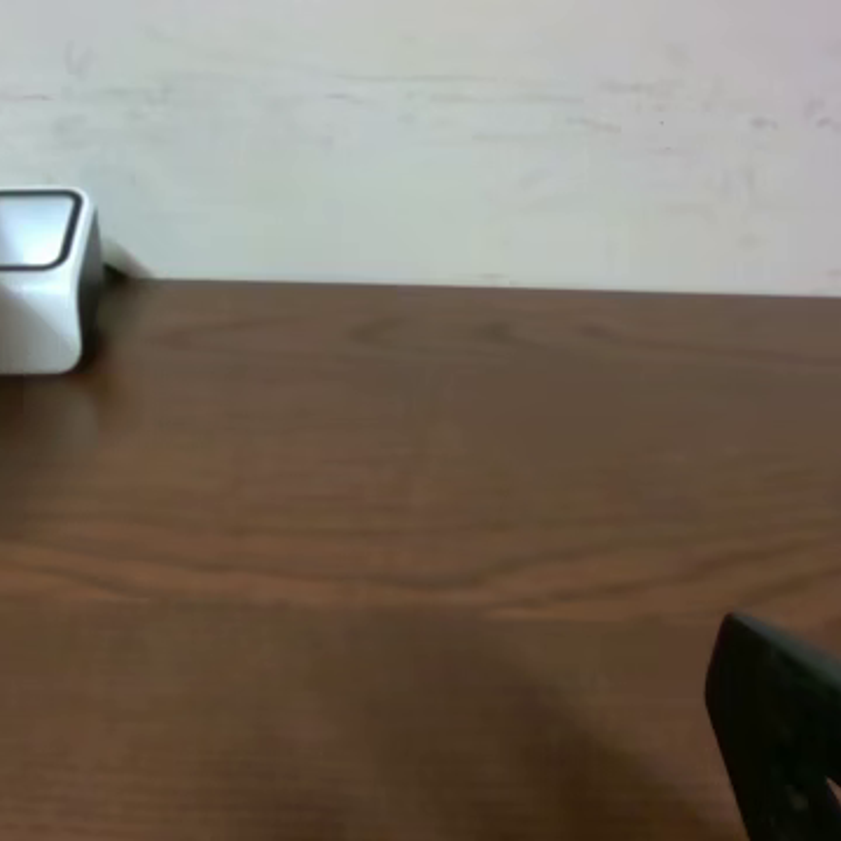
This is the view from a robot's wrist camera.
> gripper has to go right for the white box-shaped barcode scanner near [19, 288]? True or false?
False.
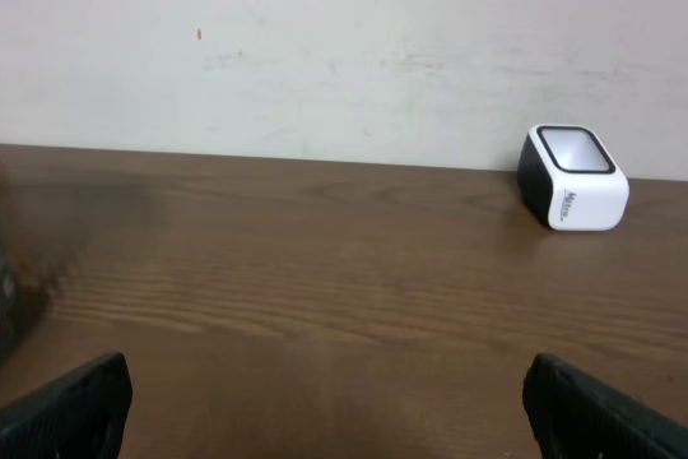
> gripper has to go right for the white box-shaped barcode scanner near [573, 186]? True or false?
True.
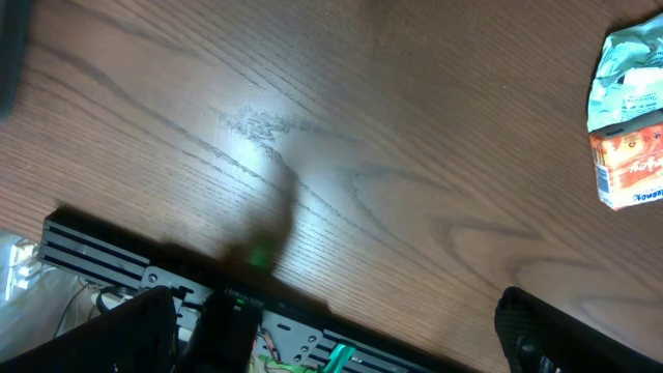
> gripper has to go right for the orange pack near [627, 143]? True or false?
True.
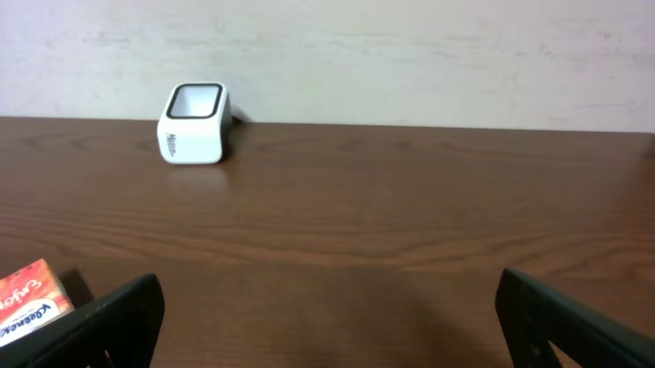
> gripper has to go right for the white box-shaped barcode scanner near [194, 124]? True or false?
False.
